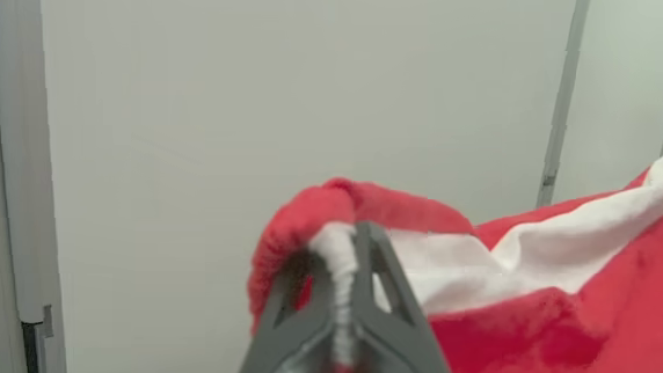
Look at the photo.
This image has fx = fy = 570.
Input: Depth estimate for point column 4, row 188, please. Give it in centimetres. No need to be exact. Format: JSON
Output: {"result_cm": 52}
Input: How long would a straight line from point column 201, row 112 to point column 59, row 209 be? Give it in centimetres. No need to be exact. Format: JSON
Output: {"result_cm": 16}
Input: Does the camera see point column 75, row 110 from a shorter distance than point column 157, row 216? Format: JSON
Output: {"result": true}
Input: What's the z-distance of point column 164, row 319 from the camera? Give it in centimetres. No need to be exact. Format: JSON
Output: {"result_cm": 68}
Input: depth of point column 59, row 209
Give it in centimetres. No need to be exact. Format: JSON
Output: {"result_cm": 56}
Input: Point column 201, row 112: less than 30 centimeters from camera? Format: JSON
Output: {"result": false}
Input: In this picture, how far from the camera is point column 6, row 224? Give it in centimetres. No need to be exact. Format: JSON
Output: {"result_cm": 53}
